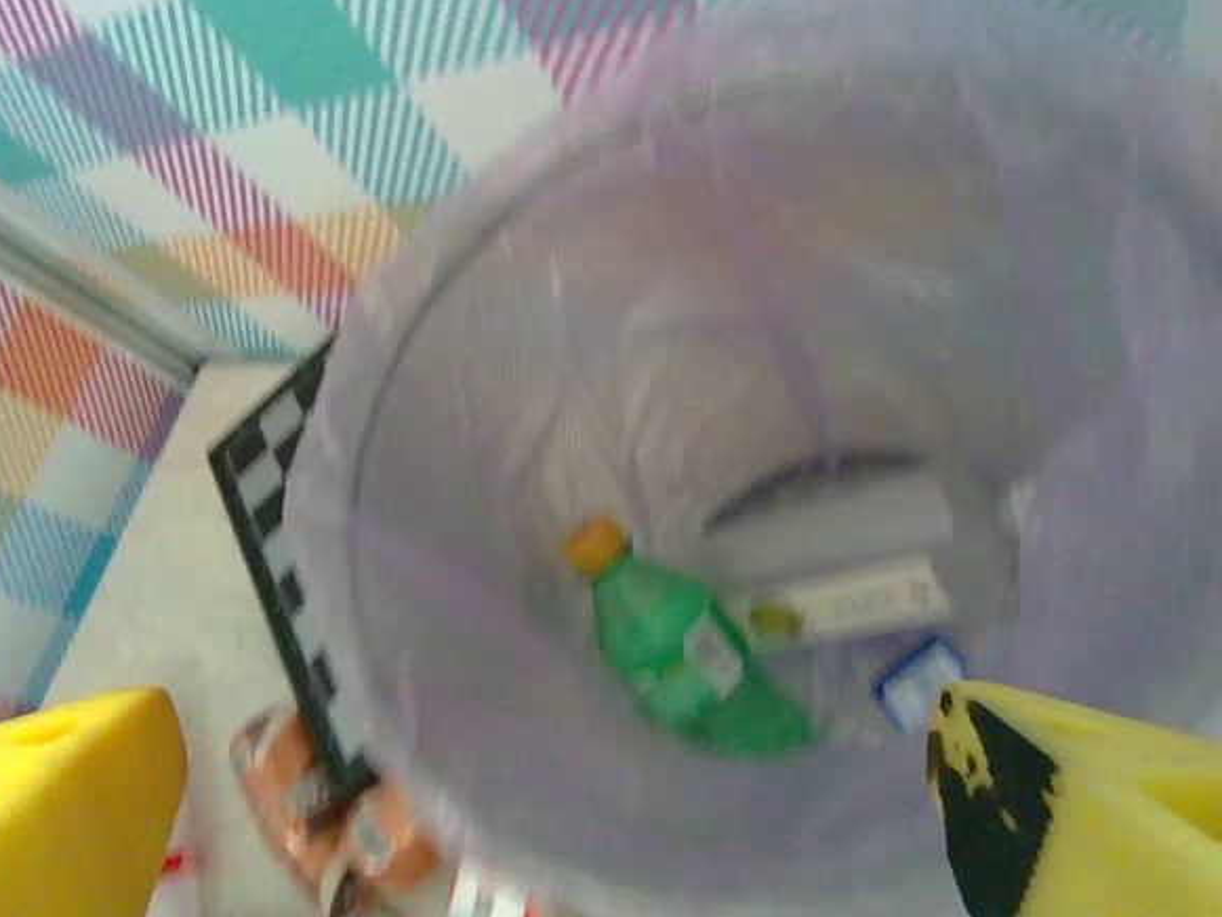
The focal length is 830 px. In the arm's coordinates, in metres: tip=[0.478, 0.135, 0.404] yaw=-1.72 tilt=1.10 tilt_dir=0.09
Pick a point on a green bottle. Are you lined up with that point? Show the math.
Green bottle: at (686, 657)
Where the gripper would land if lowered vertically: (787, 845)
Offset right in the picture ≈ -0.063 m
Offset up in the picture ≈ 0.095 m
Picture right, in the arm's axes = (cos(yaw), sin(yaw)) = (cos(-1.72), sin(-1.72)) = (-0.149, -0.989)
Picture up, in the arm's axes = (-sin(yaw), cos(yaw)) = (0.989, -0.149)
Move = offset right * picture right + offset up * picture up = -0.063 * (-0.149, -0.989) + 0.095 * (0.989, -0.149) = (0.103, 0.048) m
New position = tip + move = (0.478, 0.135) + (0.103, 0.048) = (0.581, 0.183) m
Length of the move = sqrt(0.103^2 + 0.048^2) = 0.114 m
Lined up (within 0.02 m)? 0.114 >= 0.02, so no
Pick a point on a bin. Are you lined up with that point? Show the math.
Bin: at (423, 457)
Where the gripper would land if lowered vertically: (787, 845)
Offset right in the picture ≈ -0.118 m
Offset up in the picture ≈ 0.141 m
Picture right, in the arm's axes = (cos(yaw), sin(yaw)) = (cos(-1.72), sin(-1.72)) = (-0.149, -0.989)
Picture up, in the arm's axes = (-sin(yaw), cos(yaw)) = (0.989, -0.149)
Move = offset right * picture right + offset up * picture up = -0.118 * (-0.149, -0.989) + 0.141 * (0.989, -0.149) = (0.157, 0.096) m
New position = tip + move = (0.478, 0.135) + (0.157, 0.096) = (0.635, 0.231) m
Length of the move = sqrt(0.157^2 + 0.096^2) = 0.184 m
Lined up (within 0.02 m)? 0.184 >= 0.02, so no
